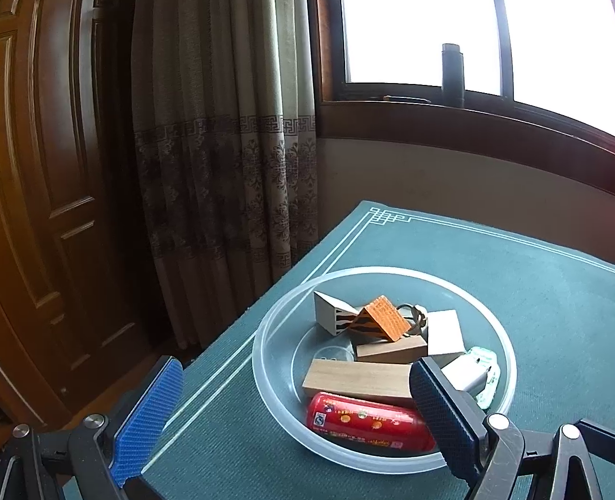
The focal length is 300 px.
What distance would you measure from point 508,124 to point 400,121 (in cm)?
29.7

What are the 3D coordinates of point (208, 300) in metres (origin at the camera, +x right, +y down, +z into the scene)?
(-0.361, 0.182, 1.023)

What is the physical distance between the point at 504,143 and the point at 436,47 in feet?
1.123

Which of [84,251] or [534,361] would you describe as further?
[84,251]

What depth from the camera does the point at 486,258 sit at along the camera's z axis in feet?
1.306

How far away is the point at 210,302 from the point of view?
1.026m

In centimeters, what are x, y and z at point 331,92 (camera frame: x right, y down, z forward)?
(7.9, -48.7, 81.8)

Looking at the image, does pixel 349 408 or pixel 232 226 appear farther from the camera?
pixel 232 226

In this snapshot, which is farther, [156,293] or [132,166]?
[156,293]

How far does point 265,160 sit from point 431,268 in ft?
1.856

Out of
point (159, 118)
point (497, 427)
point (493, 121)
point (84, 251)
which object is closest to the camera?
point (497, 427)

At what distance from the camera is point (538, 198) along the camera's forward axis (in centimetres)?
58.9

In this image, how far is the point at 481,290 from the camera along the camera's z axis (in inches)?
12.96

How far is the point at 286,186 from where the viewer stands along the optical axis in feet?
2.791

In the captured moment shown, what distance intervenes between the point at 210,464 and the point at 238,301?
0.874m

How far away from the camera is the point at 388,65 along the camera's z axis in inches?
29.45

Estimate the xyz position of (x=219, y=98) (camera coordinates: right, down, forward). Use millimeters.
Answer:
(-246, -444, 745)

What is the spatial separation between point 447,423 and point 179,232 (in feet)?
3.075

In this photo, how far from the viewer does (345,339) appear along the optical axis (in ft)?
0.893

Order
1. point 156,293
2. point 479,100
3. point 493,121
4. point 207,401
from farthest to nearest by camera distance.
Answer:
point 156,293
point 479,100
point 493,121
point 207,401

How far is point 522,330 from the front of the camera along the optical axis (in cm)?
25.9

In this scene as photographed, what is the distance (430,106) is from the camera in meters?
0.659

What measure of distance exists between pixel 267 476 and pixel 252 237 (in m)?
0.769
